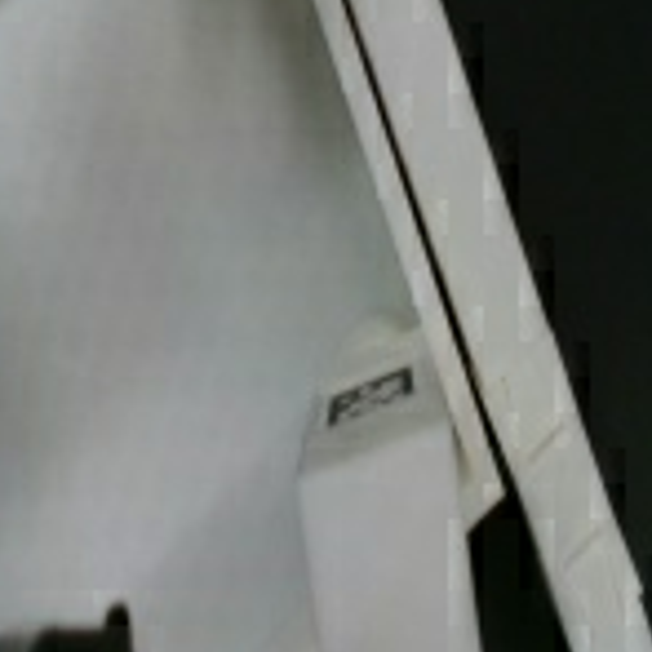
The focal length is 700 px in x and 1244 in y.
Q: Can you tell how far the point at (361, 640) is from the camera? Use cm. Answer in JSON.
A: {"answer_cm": 13.4}
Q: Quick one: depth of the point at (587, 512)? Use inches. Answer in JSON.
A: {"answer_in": 7.6}
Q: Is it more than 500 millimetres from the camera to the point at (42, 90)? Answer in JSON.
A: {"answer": false}
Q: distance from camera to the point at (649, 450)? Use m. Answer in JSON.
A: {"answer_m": 0.216}
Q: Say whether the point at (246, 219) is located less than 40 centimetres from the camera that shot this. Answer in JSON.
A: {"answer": true}
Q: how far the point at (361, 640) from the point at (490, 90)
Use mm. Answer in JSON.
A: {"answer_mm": 114}
